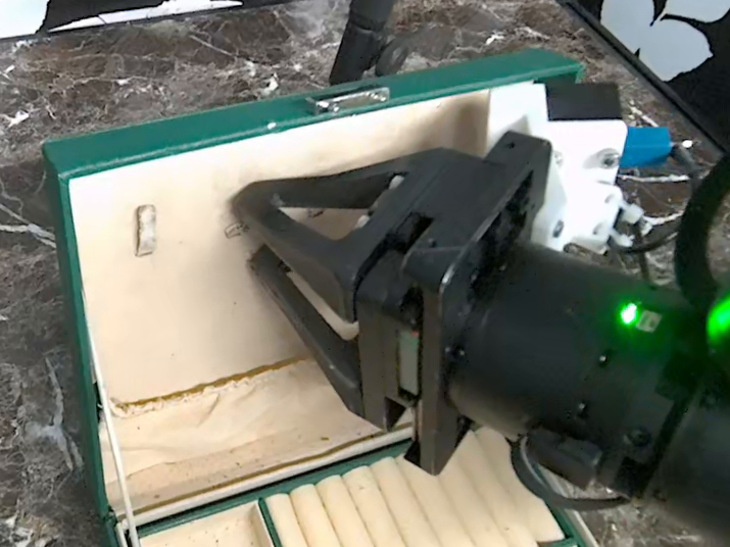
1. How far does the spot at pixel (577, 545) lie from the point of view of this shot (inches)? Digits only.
14.8
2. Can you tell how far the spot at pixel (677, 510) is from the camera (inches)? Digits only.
8.0
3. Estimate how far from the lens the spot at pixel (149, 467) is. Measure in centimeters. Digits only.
31.7
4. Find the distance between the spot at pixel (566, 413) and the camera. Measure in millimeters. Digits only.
208
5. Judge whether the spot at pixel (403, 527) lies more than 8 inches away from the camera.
yes
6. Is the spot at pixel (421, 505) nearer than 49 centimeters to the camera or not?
yes
